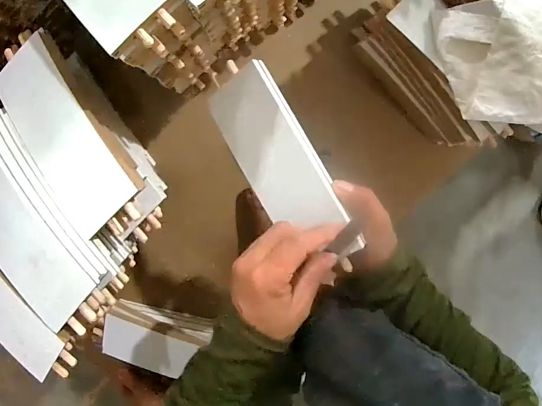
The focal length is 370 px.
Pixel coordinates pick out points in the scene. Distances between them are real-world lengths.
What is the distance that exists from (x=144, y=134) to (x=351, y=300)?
33.7 cm

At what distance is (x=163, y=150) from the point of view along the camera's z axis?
18.42 inches

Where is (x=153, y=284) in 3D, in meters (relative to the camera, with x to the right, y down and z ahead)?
(-0.171, 0.112, 0.493)

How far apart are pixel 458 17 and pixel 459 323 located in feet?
0.997

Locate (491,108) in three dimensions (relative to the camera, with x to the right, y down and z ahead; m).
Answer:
(0.219, -0.101, 0.313)

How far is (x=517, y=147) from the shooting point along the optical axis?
59.8 centimetres

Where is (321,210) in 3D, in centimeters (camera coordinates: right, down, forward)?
(4.2, 0.6, 29.8)

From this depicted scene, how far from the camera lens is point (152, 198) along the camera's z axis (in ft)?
1.103

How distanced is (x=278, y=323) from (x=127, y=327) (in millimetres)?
260

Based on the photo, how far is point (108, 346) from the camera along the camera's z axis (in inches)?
16.51

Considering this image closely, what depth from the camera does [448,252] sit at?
635 mm

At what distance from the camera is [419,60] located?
1.232 ft

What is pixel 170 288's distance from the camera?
1.622 feet

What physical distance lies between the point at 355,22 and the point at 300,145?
26.7 cm

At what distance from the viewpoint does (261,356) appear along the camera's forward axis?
27.3 centimetres

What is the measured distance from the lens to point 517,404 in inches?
8.97
